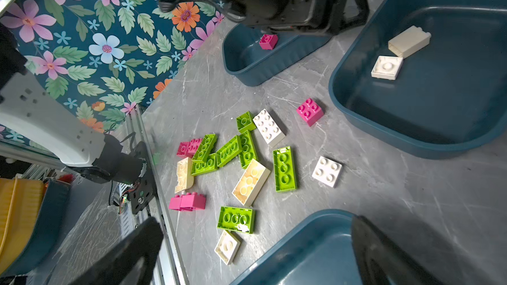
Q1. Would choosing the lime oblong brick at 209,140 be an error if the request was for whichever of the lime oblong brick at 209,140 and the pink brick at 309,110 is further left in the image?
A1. No

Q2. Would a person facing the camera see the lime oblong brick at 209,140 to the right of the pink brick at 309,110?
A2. Yes

